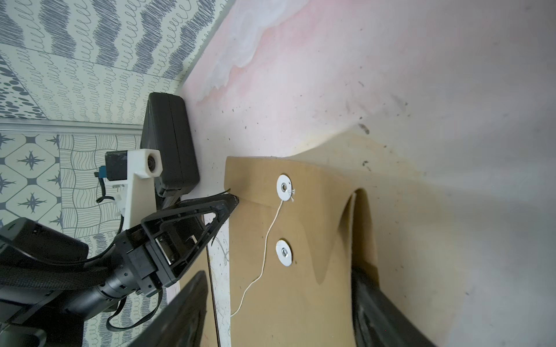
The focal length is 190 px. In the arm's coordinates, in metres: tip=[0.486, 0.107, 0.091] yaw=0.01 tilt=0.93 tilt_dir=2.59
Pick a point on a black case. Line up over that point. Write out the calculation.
Black case: pixel (166, 132)
Spot straight below the gripper: (350, 243)
Error right in the picture ≈ -0.333 m
Error up in the picture ≈ 0.108 m
Picture right, in the arm's axes = (cos(yaw), sin(yaw)) = (cos(0.01), sin(0.01)) = (1.000, 0.010)
Picture up, in the arm's axes = (-sin(yaw), cos(yaw)) = (-0.010, 1.000)
Move = error right × picture right + error up × picture up = -0.333 × (1.000, 0.010) + 0.108 × (-0.010, 1.000) = (-0.334, 0.105) m
New position = tip + move = (0.486, 0.107) + (-0.334, 0.105) = (0.152, 0.212) m
Distance to move = √((-0.334)² + 0.105²) = 0.350 m
Lined up already (within 0.02 m)? 0.350 ≥ 0.02, so no
